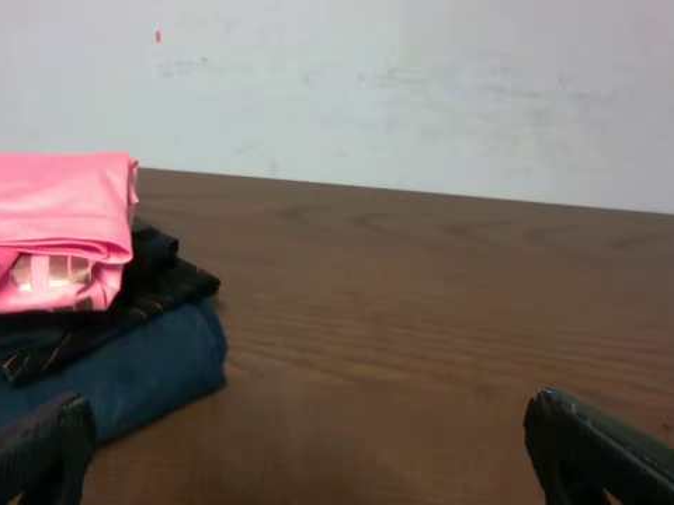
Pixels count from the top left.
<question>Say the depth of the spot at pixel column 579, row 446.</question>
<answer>8.0 centimetres</answer>
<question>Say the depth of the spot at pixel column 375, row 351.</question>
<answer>35.4 centimetres</answer>
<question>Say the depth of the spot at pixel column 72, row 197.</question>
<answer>25.4 centimetres</answer>
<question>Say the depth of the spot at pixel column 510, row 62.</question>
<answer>53.9 centimetres</answer>
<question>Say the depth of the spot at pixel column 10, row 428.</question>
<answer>7.1 centimetres</answer>
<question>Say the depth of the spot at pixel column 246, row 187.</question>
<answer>57.5 centimetres</answer>
